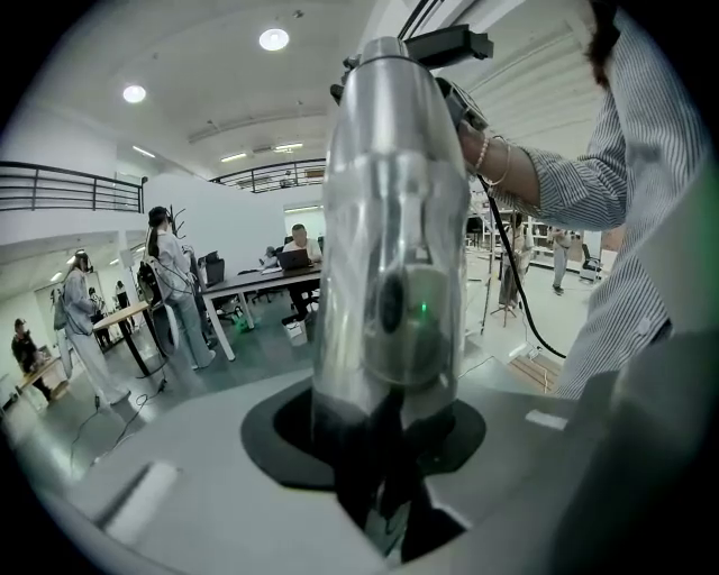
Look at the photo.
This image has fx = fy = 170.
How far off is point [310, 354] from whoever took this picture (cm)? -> 151.3 centimeters
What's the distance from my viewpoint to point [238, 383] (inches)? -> 44.2 inches
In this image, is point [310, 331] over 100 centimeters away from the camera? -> yes
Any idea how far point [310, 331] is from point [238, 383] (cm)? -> 93.2 centimeters
